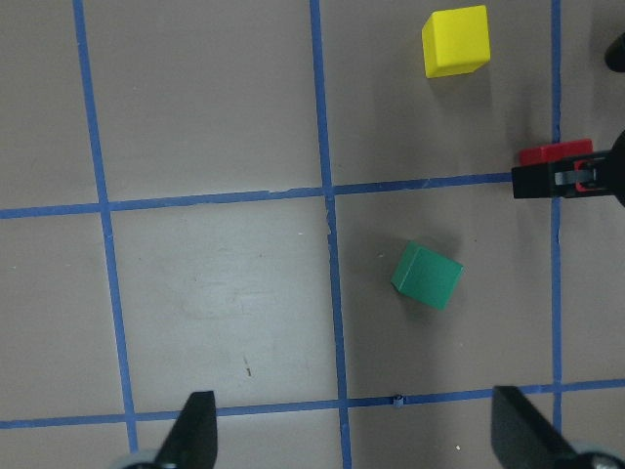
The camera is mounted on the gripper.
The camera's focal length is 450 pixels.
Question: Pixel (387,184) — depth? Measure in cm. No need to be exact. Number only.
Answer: 48

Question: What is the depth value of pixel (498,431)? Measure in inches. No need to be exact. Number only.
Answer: 6

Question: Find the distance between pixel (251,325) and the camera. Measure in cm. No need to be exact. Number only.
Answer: 50

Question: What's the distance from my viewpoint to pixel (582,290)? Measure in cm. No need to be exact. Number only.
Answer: 49

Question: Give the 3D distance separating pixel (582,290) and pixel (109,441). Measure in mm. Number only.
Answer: 554

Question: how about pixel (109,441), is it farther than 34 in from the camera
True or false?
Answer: false

